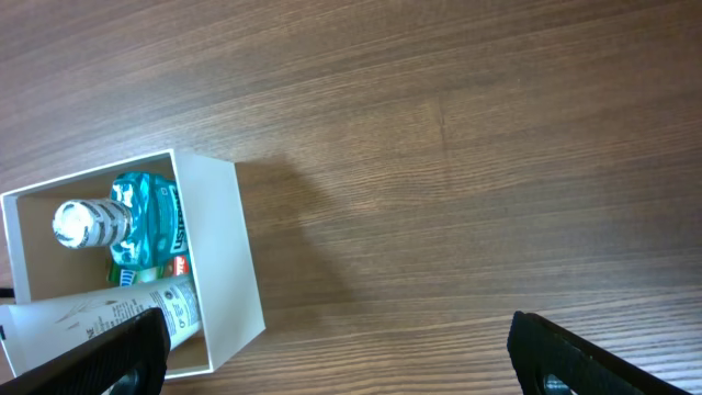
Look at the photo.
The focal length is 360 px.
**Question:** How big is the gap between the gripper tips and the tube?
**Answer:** About 0.209 meters

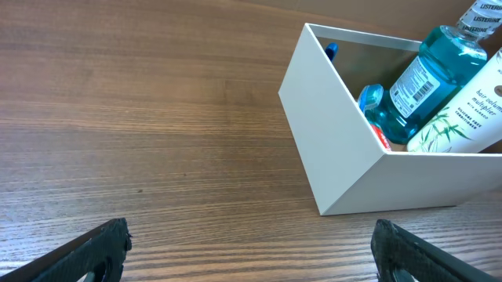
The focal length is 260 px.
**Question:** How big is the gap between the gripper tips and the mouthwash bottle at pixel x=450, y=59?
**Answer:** About 0.295 meters

